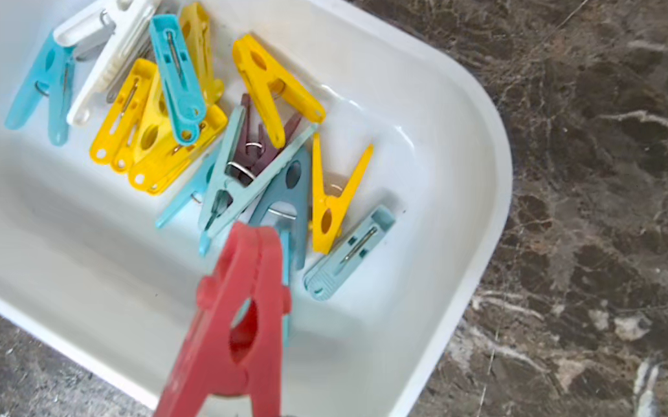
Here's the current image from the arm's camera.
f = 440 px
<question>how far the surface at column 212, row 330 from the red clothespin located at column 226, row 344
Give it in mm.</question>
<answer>around 4 millimeters</answer>
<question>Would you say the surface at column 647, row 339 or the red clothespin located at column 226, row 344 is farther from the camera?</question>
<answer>the surface at column 647, row 339</answer>
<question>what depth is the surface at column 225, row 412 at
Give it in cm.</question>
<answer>around 17.6 centimeters</answer>
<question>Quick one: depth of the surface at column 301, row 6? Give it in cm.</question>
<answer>around 16.8 centimeters</answer>
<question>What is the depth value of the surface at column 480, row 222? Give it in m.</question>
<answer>around 0.172 meters</answer>
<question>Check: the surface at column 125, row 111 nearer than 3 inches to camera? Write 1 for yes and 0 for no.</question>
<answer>0</answer>
